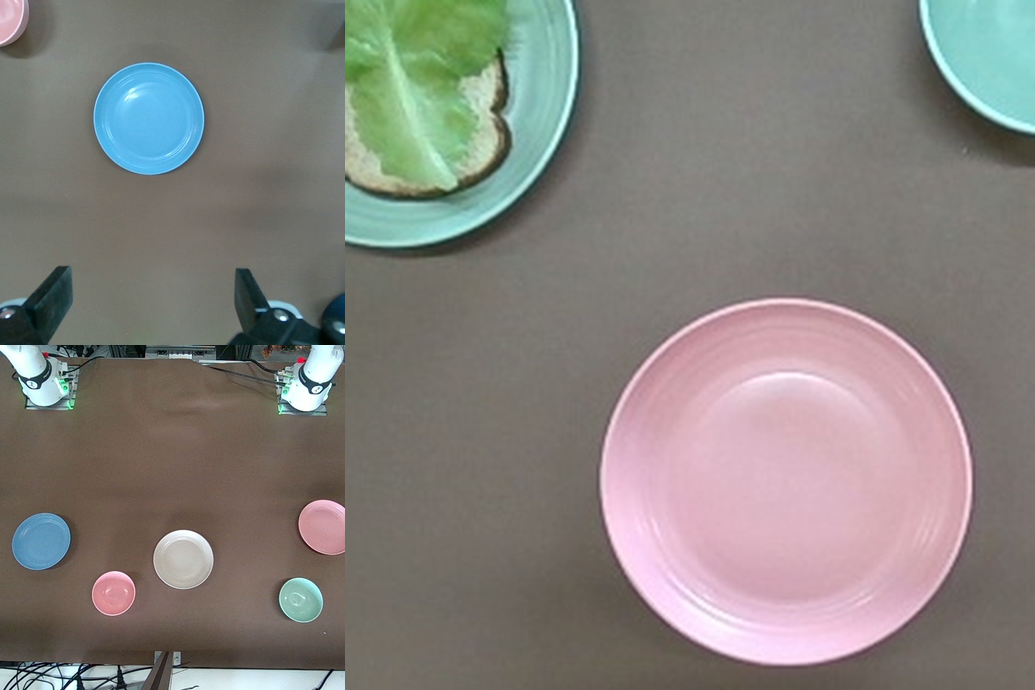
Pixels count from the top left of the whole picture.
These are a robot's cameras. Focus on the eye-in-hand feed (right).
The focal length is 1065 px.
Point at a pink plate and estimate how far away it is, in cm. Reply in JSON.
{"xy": [783, 482], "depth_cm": 59.2}
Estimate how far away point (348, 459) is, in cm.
59.2
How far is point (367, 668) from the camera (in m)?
0.606
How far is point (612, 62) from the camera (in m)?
0.569
